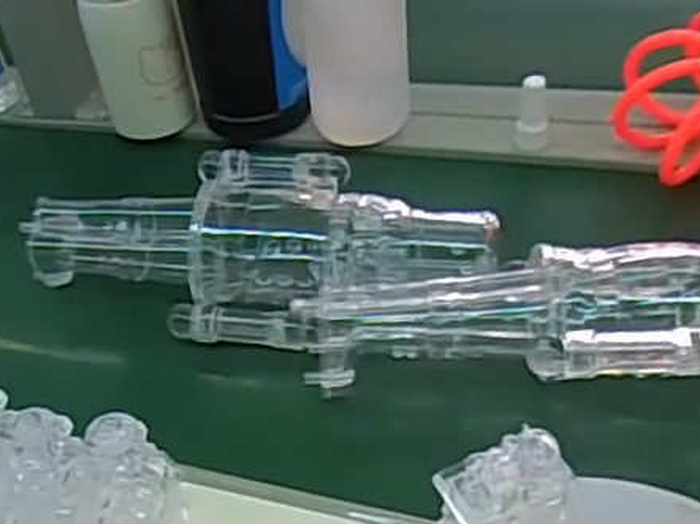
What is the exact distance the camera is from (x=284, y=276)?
1.990ft

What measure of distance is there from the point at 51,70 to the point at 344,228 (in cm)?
33.8

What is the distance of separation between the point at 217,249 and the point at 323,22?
0.179 metres

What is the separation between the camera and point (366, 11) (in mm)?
644

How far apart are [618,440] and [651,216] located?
16.4 cm

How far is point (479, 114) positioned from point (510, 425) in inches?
9.41

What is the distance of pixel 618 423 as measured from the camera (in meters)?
0.543

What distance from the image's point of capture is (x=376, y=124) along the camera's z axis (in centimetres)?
69.2

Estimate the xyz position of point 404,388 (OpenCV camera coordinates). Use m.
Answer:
(0.032, 0.078, 0.569)

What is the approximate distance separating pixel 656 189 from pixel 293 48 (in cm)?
26.0

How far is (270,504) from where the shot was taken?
0.469 meters

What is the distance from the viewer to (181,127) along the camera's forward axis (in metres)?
0.732

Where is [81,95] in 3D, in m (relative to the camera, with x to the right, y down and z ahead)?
(-0.223, -0.137, 0.757)

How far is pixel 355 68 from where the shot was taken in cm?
67.1

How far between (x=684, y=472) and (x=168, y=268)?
1.072 ft

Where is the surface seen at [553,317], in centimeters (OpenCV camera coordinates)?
(10.0, 2.9, 48.7)

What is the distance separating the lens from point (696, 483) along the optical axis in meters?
0.523

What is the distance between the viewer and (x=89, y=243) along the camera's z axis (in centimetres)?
60.7
